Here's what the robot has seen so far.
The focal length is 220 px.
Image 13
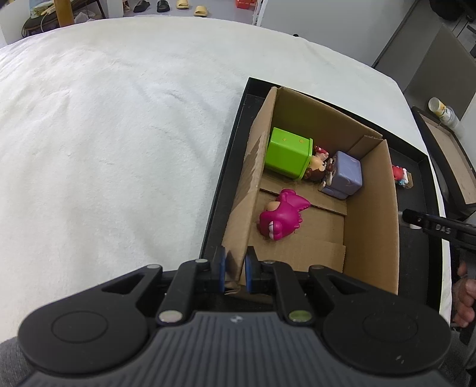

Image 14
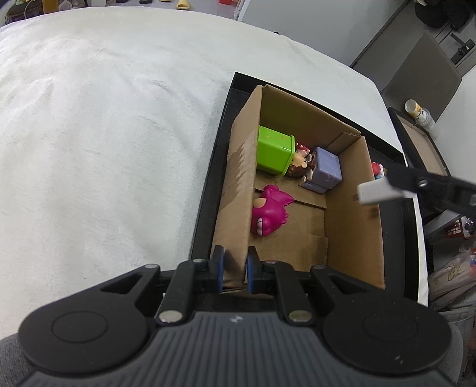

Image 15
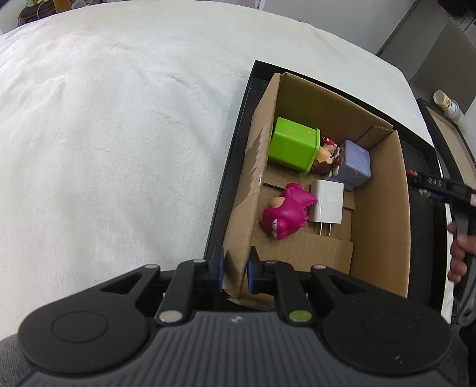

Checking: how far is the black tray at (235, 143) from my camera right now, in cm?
25.7
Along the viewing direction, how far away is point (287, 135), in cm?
21.1
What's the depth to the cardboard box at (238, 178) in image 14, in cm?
18.3
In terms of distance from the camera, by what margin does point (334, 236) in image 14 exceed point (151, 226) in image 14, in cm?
3.5
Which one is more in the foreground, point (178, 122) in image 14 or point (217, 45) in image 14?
point (178, 122) in image 14
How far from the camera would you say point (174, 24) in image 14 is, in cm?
39.3
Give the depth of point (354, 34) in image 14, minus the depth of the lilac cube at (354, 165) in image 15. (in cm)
87.6
